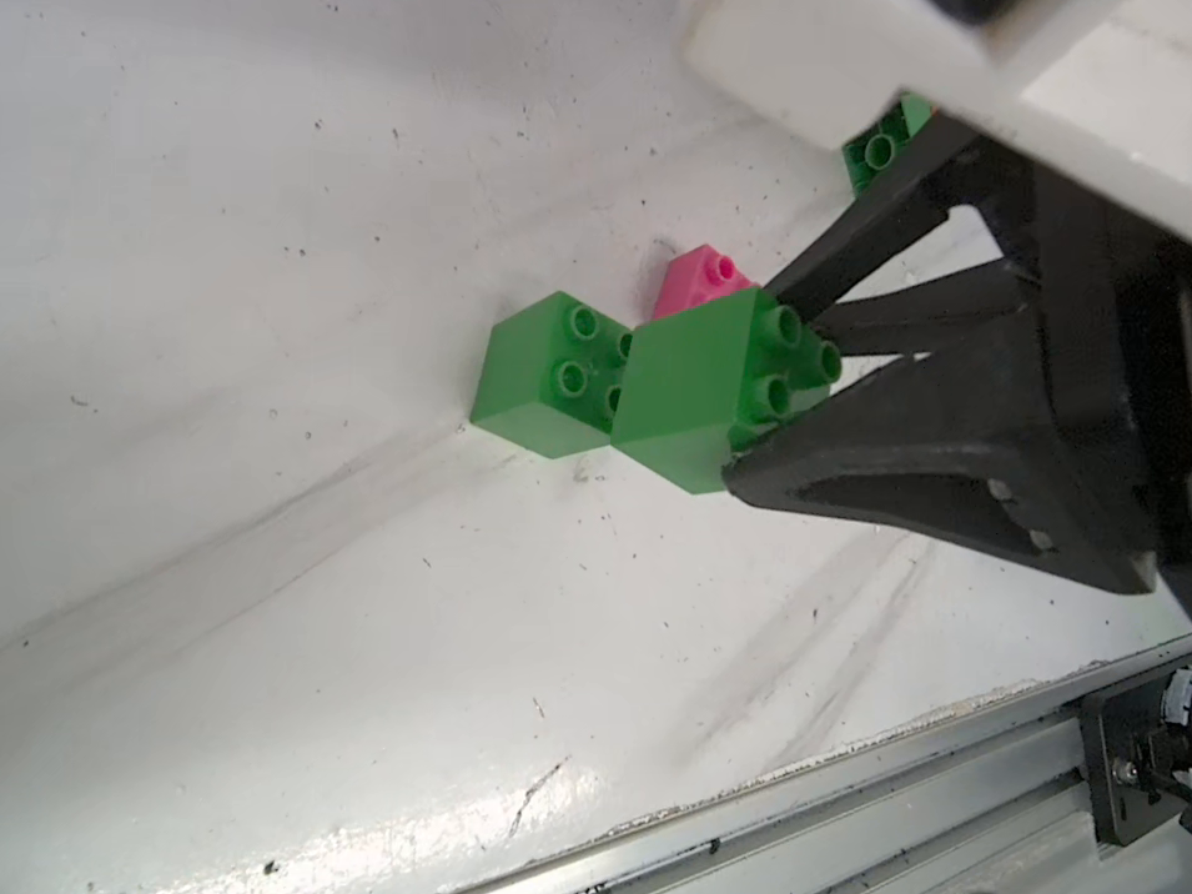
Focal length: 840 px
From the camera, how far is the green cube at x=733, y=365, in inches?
7.1 in.
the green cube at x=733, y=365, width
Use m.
0.049 m.
